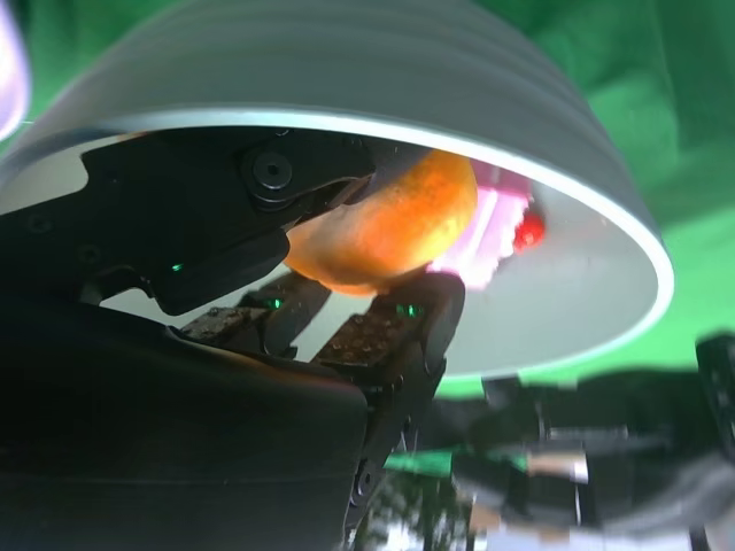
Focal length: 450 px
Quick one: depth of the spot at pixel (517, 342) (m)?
0.191 metres
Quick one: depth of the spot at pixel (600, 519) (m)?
0.215 metres
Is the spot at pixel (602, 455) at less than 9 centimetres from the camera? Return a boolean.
false
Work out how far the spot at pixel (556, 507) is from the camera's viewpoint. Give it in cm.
22.6 centimetres
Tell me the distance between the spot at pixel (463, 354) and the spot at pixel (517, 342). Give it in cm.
2.8 centimetres
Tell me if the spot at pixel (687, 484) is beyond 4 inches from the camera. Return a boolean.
true
